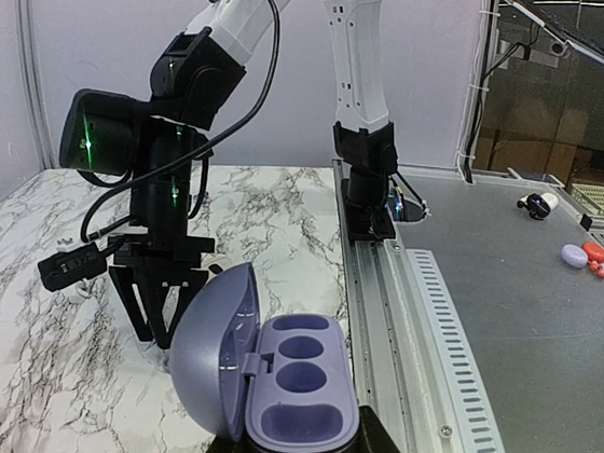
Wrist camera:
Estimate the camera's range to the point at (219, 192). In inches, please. Estimated at 24.5 in.
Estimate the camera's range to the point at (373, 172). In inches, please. Estimated at 20.5 in.
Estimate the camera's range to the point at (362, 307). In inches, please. Estimated at 15.6 in.
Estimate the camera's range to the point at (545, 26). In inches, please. Estimated at 19.0 in.
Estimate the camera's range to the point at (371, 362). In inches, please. Estimated at 12.8 in.
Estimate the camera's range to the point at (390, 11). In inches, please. Estimated at 23.8 in.
